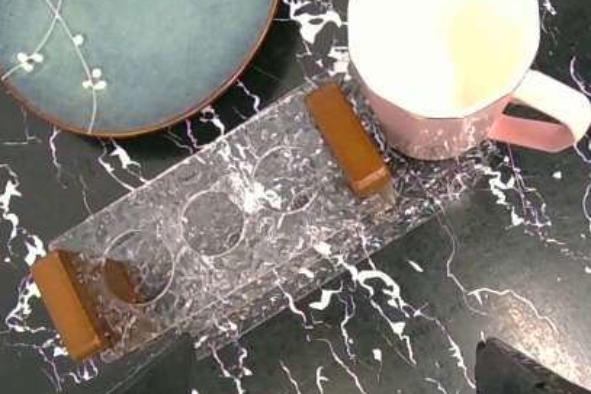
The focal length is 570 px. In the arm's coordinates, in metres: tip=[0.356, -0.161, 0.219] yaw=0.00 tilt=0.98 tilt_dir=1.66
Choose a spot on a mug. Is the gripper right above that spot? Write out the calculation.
Mug: at (445, 9)
Where the gripper would land: (380, 345)
Gap right in the picture: about 0.036 m
Gap up in the picture: about 0.151 m
Picture right, in the arm's axes = (cos(yaw), sin(yaw)) = (cos(0.00), sin(0.00)) = (1.000, 0.000)
Picture up, in the arm's axes = (-sin(yaw), cos(yaw)) = (0.000, 1.000)
Move = gap right * picture right + gap up * picture up = 0.036 * (1.000, 0.000) + 0.151 * (0.000, 1.000) = (0.036, 0.151) m
Target = tip + move = (0.356, -0.161) + (0.036, 0.151) = (0.392, -0.010) m
Length of the move = sqrt(0.036^2 + 0.151^2) = 0.155 m
Lined up (within 0.02 m)? 0.155 >= 0.02, so no
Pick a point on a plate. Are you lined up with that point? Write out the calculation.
Plate: at (119, 25)
Where the gripper would land: (380, 345)
Gap right in the picture: about -0.177 m
Gap up in the picture: about 0.216 m
Picture right, in the arm's axes = (cos(yaw), sin(yaw)) = (cos(0.00), sin(0.00)) = (1.000, 0.000)
Picture up, in the arm's axes = (-sin(yaw), cos(yaw)) = (0.000, 1.000)
Move = gap right * picture right + gap up * picture up = -0.177 * (1.000, 0.000) + 0.216 * (0.000, 1.000) = (-0.177, 0.216) m
Target = tip + move = (0.356, -0.161) + (-0.177, 0.216) = (0.179, 0.055) m
Length of the move = sqrt((-0.177)^2 + 0.216^2) = 0.279 m
Lined up (within 0.02 m)? 0.279 >= 0.02, so no
